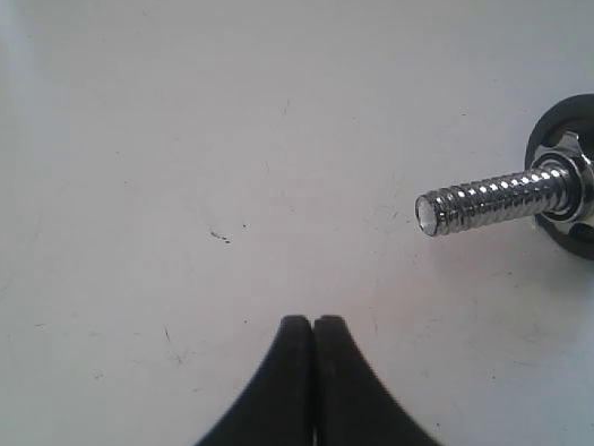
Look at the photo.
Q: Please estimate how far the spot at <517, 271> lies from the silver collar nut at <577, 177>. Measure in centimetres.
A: 6.3 centimetres
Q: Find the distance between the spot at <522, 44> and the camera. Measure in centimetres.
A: 52.3 centimetres
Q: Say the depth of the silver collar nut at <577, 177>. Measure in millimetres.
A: 287 millimetres
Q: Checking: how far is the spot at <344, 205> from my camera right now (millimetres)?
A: 350 millimetres
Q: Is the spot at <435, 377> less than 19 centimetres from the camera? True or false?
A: False
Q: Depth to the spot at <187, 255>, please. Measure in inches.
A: 12.4 inches
